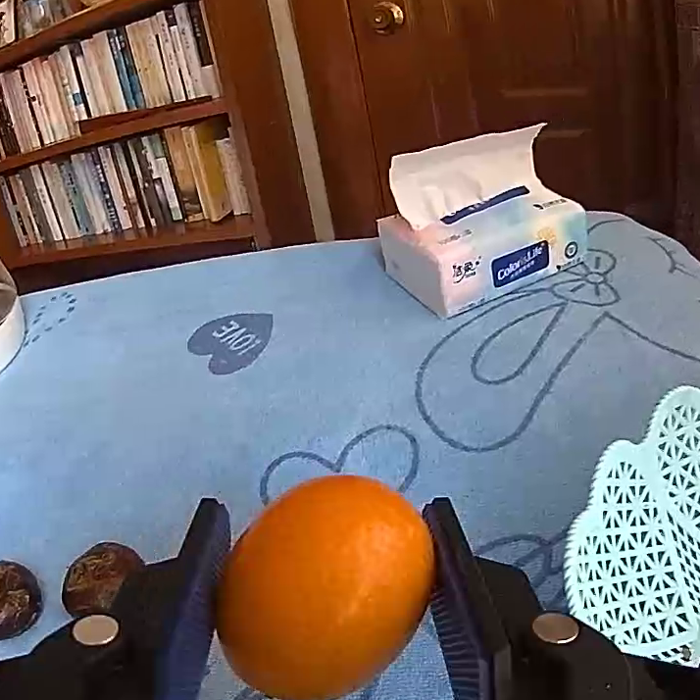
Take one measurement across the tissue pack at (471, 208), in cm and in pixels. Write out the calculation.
Real size ≈ 10.5 cm
Opposite edges: (444, 144), (506, 290)
Size in the image = √((506 - 444)² + (290 - 144)²) = 159 px
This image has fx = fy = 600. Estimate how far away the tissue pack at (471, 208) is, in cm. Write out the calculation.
Depth = focal length · real size / size in the image = 600 · 10.5 / 159 = 39.6 cm
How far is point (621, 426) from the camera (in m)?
0.269
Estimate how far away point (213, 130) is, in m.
1.152
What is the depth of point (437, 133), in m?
1.209
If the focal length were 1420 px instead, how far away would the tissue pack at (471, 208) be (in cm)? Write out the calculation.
Depth = focal length · real size / size in the image = 1420 · 10.5 / 159 = 93.8 cm
